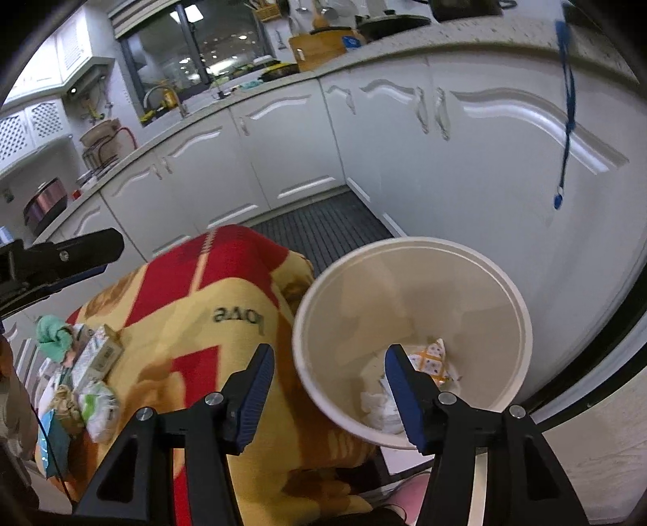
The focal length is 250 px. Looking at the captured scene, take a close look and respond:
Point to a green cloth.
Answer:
(53, 330)

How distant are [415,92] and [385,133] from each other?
0.24 meters

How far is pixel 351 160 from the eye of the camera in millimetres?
1090

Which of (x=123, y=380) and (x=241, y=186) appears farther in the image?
(x=241, y=186)

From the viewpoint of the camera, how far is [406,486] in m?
0.41

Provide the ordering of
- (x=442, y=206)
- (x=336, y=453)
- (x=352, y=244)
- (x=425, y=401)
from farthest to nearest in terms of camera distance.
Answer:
1. (x=352, y=244)
2. (x=442, y=206)
3. (x=336, y=453)
4. (x=425, y=401)

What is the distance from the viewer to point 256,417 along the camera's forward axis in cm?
8.5

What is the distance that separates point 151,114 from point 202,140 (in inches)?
32.26

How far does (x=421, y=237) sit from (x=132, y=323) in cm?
41.5

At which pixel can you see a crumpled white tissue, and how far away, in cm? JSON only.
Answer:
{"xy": [376, 407], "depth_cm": 39.5}

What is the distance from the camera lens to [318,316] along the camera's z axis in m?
0.31

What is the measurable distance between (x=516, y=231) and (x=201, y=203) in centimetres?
142.9

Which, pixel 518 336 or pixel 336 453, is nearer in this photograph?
pixel 518 336

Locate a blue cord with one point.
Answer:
[570, 124]

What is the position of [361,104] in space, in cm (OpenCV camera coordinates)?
(12.2, -61.7, 67.4)

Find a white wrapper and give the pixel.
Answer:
[99, 409]

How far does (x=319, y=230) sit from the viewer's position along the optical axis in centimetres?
121.6

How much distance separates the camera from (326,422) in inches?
10.38

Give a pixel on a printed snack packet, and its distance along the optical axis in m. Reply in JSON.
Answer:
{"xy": [431, 360], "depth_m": 0.408}

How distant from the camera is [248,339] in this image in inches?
8.31

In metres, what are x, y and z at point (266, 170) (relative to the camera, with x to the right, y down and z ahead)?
(-0.319, -0.631, 1.221)

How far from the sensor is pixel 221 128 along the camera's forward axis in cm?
99.0

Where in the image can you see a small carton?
(99,354)
